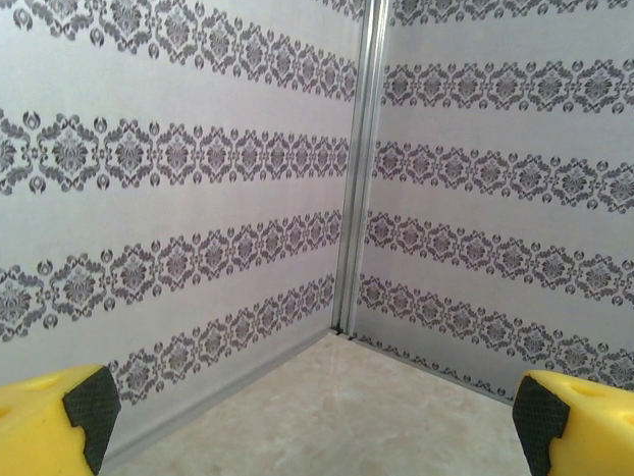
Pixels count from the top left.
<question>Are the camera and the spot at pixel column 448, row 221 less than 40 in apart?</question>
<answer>Yes.</answer>
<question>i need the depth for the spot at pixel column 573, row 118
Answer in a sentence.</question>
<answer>Its depth is about 23 in.</answer>
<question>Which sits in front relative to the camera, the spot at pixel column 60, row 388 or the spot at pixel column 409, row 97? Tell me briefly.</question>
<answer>Looks like the spot at pixel column 60, row 388.</answer>
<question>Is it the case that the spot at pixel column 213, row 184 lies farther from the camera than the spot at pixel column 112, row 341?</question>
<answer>Yes.</answer>
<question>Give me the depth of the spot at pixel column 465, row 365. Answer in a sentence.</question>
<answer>I'd estimate 29 in.</answer>
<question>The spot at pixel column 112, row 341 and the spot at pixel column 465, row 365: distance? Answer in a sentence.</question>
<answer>They're about 23 in apart.</answer>
